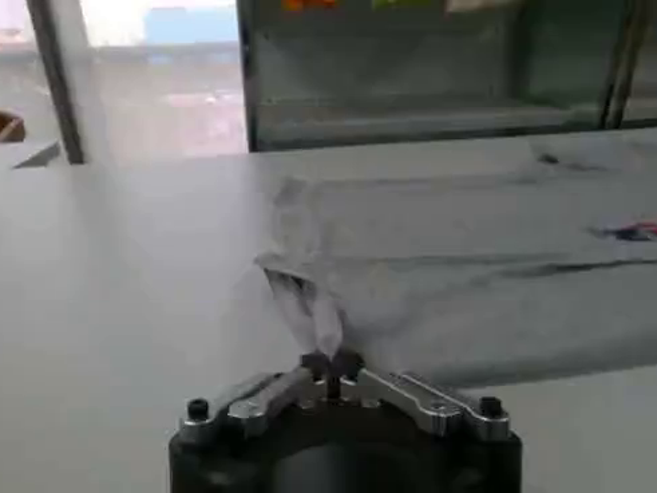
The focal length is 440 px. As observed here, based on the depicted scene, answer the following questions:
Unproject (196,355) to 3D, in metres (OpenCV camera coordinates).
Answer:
(-0.074, 0.061, 0.241)

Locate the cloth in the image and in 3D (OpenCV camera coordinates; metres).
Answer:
[309, 302], at (-0.013, 0.036, 0.286)

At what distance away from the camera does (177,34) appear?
156.0cm

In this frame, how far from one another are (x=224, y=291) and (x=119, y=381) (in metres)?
0.10

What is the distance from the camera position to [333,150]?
0.67 meters

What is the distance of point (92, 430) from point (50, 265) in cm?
20.1

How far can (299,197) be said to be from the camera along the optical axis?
46.7cm

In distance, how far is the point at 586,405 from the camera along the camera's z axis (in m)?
0.21

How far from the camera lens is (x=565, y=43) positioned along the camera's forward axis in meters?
1.35

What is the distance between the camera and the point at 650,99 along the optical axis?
146.9cm

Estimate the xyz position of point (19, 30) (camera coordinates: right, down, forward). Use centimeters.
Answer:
(-110.8, -77.5, 151.9)

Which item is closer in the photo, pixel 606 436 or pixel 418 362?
pixel 606 436

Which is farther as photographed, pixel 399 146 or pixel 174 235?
pixel 399 146

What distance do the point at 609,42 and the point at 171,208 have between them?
1256mm

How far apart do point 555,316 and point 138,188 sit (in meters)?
0.46

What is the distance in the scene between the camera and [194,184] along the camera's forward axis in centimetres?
53.2

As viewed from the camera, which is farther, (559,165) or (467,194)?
(559,165)

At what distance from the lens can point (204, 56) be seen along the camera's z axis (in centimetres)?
159.7
